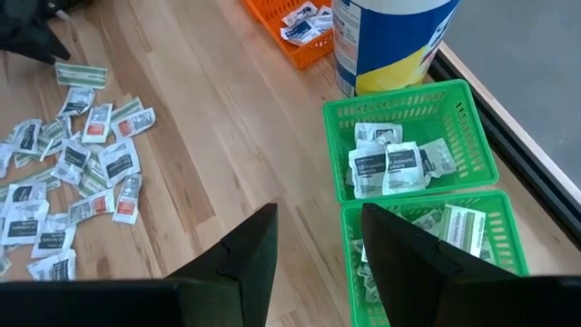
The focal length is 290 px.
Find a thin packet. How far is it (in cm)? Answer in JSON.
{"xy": [97, 204], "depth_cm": 37.7}
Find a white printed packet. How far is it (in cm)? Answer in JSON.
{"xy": [125, 212], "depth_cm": 37.1}
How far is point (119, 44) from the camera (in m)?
0.46
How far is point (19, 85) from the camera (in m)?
0.46
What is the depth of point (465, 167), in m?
0.31
